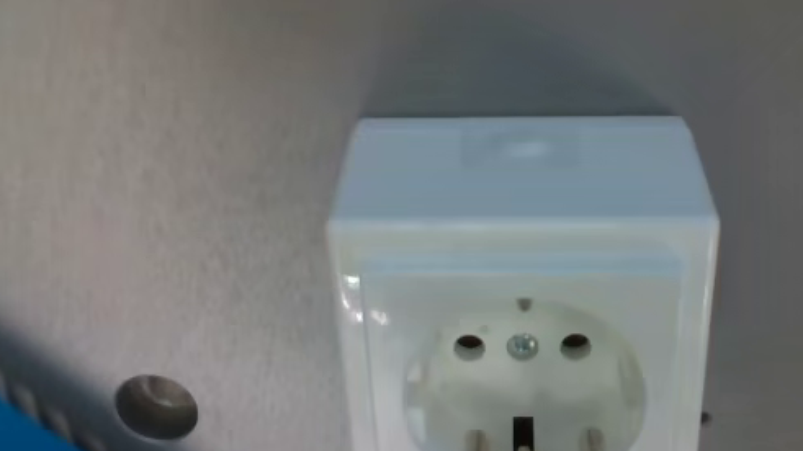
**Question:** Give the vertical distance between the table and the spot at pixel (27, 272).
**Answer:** 0.000 meters

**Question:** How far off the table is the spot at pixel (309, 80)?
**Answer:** 0.000 meters

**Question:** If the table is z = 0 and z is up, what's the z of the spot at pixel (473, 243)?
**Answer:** 0.047 meters

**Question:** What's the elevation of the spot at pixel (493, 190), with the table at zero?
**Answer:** 0.035 meters

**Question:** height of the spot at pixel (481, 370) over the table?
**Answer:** 0.034 meters

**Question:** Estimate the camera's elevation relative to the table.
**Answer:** 0.185 meters

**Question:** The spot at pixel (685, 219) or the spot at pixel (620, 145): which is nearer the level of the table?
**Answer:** the spot at pixel (620, 145)

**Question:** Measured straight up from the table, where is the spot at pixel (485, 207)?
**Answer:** 0.041 meters

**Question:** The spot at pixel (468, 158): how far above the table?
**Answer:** 0.021 meters

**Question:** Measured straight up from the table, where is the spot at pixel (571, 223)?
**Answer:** 0.045 meters

